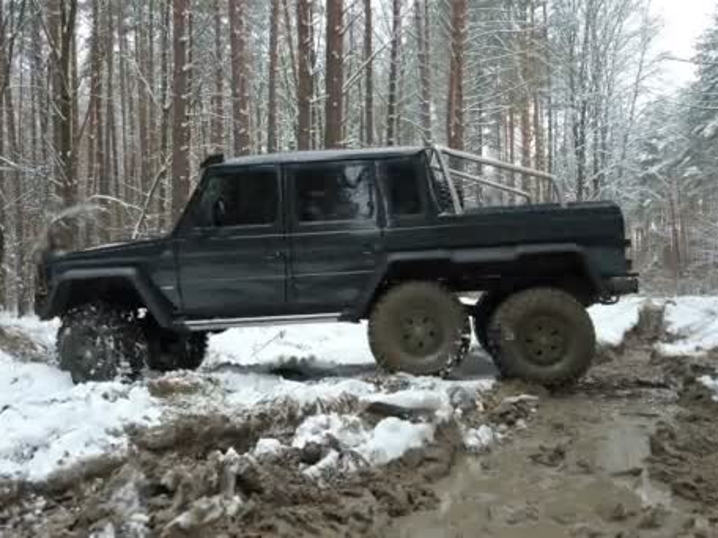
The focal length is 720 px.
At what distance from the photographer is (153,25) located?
801 inches

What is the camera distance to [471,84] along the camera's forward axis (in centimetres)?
2282

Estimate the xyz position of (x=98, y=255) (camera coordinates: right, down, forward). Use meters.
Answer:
(-2.36, -0.12, 6.53)

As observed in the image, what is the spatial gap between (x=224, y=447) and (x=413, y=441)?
46.5 inches

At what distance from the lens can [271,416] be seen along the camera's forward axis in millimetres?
4788

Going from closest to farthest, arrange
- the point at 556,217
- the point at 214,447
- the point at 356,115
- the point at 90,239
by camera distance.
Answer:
1. the point at 214,447
2. the point at 556,217
3. the point at 90,239
4. the point at 356,115

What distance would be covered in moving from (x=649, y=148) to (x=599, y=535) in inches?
1768

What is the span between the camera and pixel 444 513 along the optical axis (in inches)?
148

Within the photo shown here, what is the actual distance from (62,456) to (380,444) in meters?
1.80

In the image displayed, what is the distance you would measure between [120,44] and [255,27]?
197 inches

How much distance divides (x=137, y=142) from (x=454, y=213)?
29.2m

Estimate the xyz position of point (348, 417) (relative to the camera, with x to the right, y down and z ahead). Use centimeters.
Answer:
(-7, 98, 472)

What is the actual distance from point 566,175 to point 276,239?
72.4 feet

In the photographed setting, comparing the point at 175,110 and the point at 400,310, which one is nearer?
the point at 400,310

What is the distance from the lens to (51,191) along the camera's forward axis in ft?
65.4

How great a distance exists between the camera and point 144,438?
4291 mm

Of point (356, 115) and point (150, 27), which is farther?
point (356, 115)

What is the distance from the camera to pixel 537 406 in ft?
18.8

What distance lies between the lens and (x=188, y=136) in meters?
13.0

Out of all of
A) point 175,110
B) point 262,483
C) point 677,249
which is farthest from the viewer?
point 677,249

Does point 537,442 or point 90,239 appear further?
point 90,239

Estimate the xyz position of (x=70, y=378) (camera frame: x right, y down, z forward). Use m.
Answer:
(-2.59, 0.98, 6.47)

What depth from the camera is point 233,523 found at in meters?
3.42
